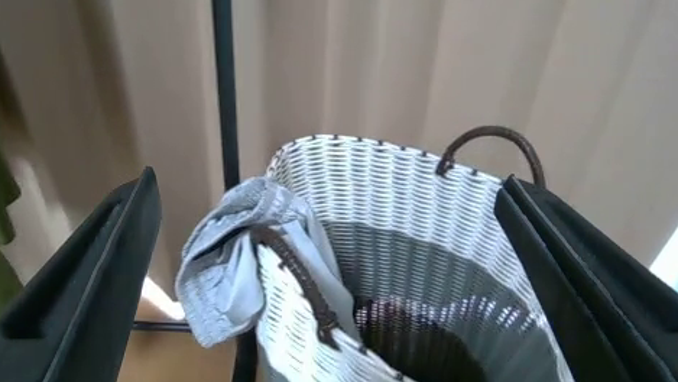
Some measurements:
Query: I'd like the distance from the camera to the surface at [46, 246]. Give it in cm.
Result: 84.9 centimeters
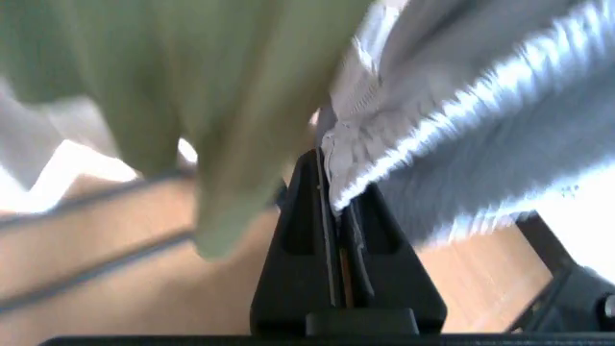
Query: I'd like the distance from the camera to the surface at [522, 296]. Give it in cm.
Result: 91.5 centimeters
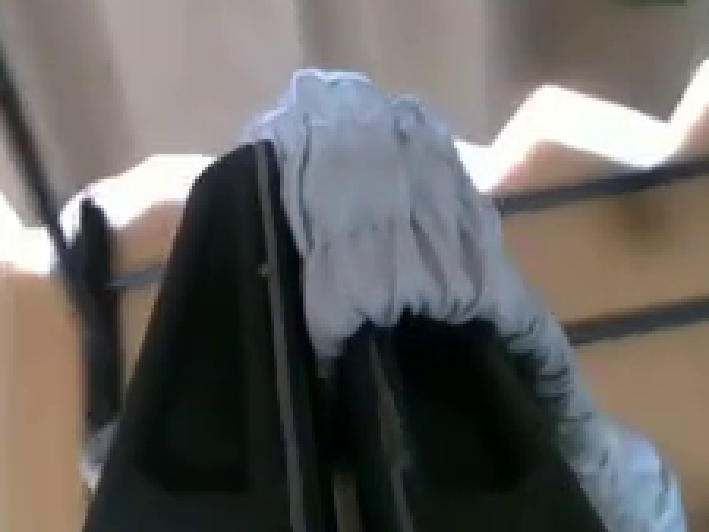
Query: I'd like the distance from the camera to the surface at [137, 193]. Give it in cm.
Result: 105.9 centimeters
